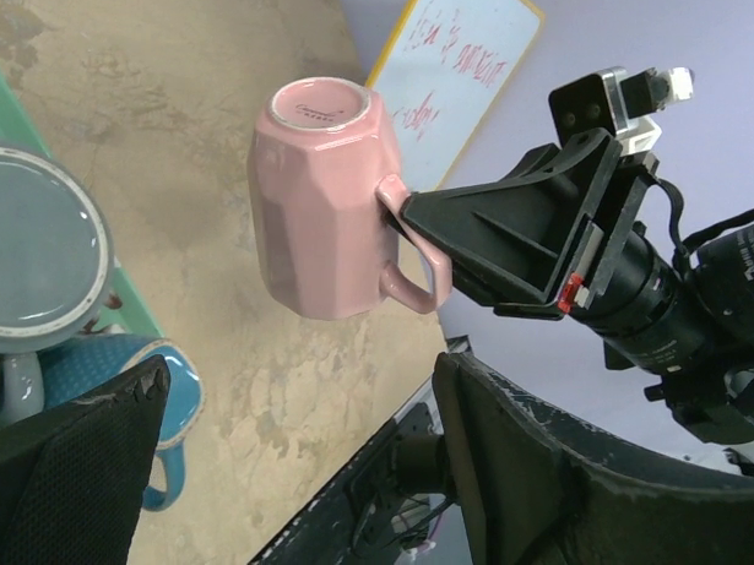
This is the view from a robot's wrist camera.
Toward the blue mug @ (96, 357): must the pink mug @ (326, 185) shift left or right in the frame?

left

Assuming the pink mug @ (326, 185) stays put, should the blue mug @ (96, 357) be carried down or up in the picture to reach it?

up

